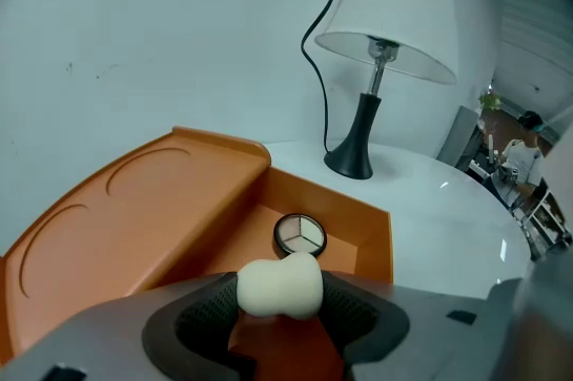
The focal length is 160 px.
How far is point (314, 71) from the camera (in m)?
0.274
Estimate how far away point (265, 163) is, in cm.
14.1
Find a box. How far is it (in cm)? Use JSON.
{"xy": [363, 227], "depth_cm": 13.9}
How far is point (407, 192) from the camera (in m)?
0.251
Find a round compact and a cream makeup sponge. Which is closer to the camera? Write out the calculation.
Round compact: at (301, 234), depth ≈ 14.5 cm
Cream makeup sponge: at (279, 288), depth ≈ 7.9 cm
Compare the depths: 7.9 < 14.5
Answer: cream makeup sponge
